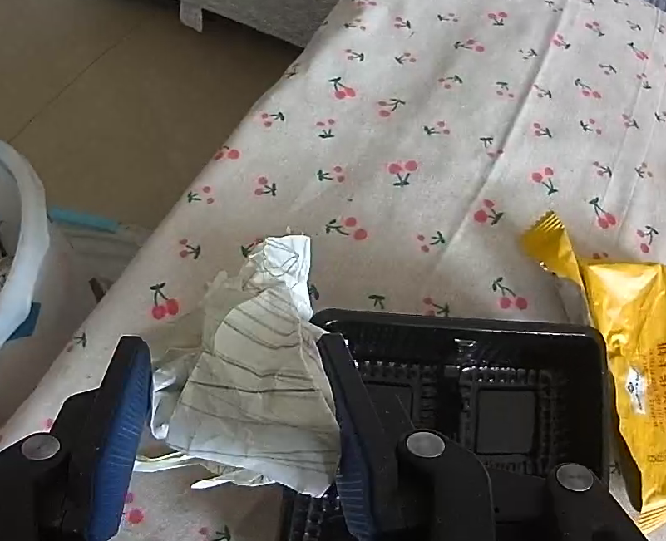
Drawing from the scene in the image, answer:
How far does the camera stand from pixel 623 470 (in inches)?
6.78

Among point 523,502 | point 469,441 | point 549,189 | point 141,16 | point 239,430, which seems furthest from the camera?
point 141,16

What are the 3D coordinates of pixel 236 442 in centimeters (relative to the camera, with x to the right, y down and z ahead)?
(-1.9, 3.7, 10.5)

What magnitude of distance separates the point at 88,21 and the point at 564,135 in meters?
0.844

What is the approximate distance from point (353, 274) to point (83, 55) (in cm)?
74.7

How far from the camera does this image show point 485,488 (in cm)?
7.2

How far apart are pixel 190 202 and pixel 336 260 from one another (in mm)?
78

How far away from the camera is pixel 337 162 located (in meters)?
0.251

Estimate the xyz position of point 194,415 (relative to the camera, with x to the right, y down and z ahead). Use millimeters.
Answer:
(-30, 33, 109)

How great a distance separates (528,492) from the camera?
0.251 ft

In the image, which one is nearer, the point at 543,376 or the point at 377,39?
the point at 543,376

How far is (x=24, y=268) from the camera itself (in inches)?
8.88

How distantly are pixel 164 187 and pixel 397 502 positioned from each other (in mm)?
602

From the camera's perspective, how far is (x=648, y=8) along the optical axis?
31.2 centimetres

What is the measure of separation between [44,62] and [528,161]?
81.1 cm

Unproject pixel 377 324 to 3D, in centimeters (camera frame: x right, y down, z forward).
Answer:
(1.6, 1.9, 17.5)

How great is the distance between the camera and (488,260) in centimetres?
22.4

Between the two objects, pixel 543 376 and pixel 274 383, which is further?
pixel 543 376

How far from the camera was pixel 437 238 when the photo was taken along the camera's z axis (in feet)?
0.747

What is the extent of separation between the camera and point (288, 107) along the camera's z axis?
0.876 ft

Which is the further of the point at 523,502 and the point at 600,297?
the point at 600,297

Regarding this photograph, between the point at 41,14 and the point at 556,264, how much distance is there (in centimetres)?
100.3

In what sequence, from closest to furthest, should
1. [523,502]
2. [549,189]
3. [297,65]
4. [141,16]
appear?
[523,502], [549,189], [297,65], [141,16]
